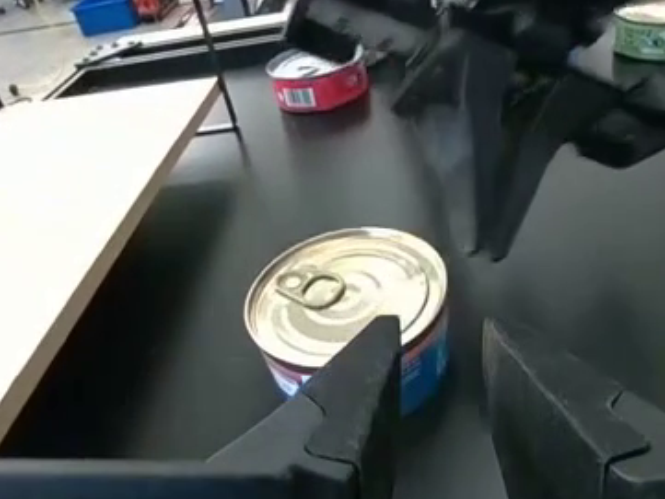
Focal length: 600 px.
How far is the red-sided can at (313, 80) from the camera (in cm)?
51.7
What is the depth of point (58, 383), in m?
0.29
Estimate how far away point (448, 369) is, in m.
0.26
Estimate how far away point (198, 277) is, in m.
0.35
